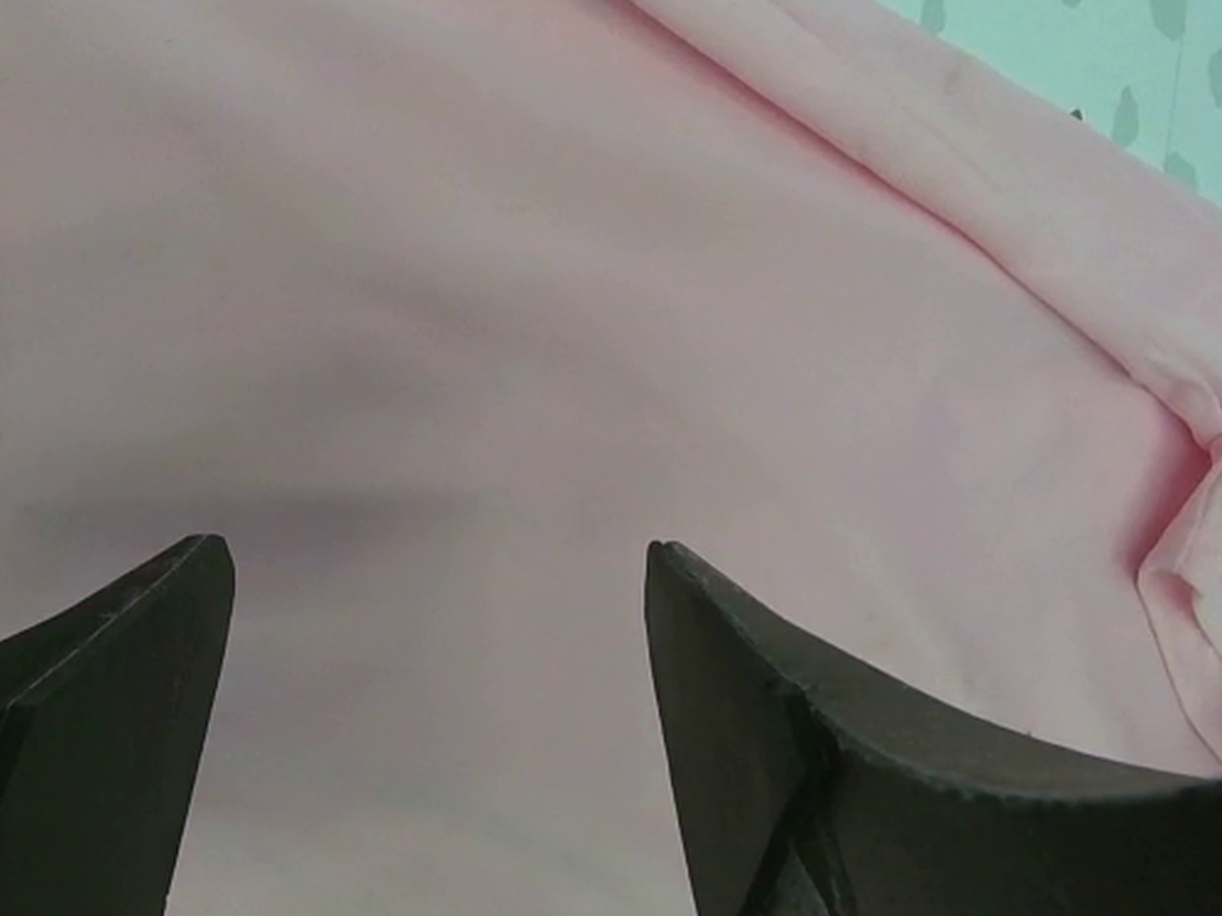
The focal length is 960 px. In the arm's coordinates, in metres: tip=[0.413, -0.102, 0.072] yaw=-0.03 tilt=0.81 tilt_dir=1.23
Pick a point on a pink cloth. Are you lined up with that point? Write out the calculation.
Pink cloth: at (393, 204)
Spot straight below the gripper: (360, 492)
Gap right in the picture ≈ 0.007 m
Gap up in the picture ≈ 0.061 m
Picture right, in the arm's axes = (cos(yaw), sin(yaw)) = (cos(-0.03), sin(-0.03)) = (1.000, -0.030)
Picture up, in the arm's axes = (-sin(yaw), cos(yaw)) = (0.030, 1.000)
Move = gap right · picture right + gap up · picture up = 0.007 · (1.000, -0.030) + 0.061 · (0.030, 1.000) = (0.009, 0.061) m
Goal = tip + move = (0.413, -0.102) + (0.009, 0.061) = (0.422, -0.041) m
Distance to move = √(0.009² + 0.061²) = 0.062 m
Lined up (within 0.02 m)? 0.062 ≥ 0.02, so no
